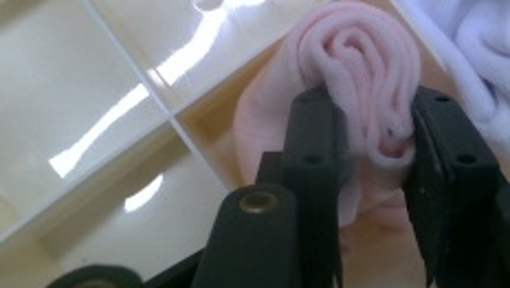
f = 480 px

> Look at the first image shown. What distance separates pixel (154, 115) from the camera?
Around 15.3 cm
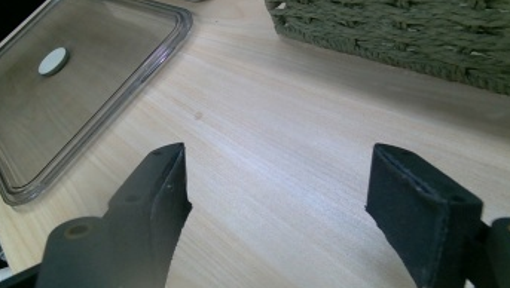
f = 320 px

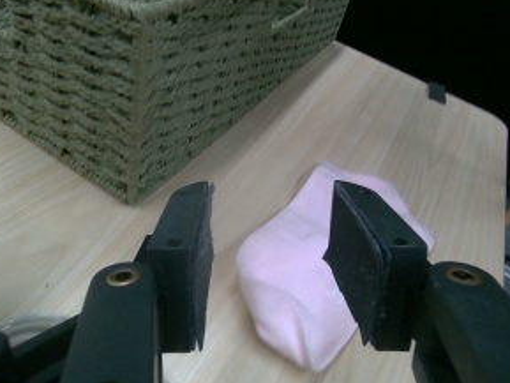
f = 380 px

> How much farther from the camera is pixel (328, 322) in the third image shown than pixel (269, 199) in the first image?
13.8 cm
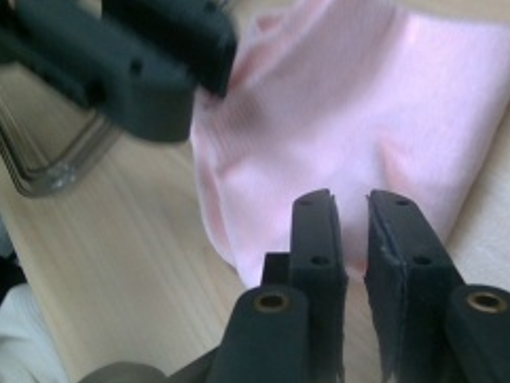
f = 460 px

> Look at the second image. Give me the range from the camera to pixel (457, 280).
Around 7.2 cm
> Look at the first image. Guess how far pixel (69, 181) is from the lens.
Around 15.3 cm
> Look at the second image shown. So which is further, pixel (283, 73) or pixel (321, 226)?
Pixel (283, 73)
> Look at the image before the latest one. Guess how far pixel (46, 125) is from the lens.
Around 22.7 cm
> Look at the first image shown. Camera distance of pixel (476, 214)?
Around 7.2 cm
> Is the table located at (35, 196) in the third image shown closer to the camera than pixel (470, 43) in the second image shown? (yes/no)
No
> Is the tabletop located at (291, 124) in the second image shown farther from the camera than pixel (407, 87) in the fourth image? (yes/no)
Yes
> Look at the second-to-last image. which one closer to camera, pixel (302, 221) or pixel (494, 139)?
Pixel (302, 221)
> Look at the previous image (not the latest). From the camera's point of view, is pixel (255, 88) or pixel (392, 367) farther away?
Pixel (255, 88)
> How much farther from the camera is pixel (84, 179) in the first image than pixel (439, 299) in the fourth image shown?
4.1 cm
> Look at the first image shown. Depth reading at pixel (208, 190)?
Around 15.5 cm
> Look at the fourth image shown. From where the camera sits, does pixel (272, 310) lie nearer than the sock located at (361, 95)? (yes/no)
Yes
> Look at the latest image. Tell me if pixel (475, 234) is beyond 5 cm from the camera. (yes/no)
Yes
